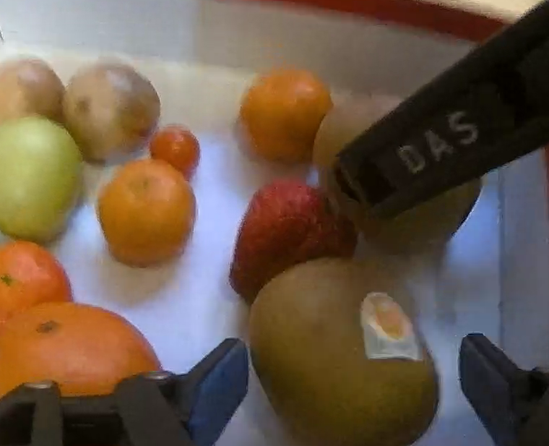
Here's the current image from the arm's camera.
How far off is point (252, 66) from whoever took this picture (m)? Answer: 0.278 metres or so.
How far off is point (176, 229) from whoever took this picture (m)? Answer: 0.205 metres or so.
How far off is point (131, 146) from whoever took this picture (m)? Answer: 0.231 metres or so.
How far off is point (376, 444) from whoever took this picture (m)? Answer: 0.132 metres or so.
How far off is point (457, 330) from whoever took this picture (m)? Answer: 0.209 metres or so.
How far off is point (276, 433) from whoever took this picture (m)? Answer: 0.183 metres or so.
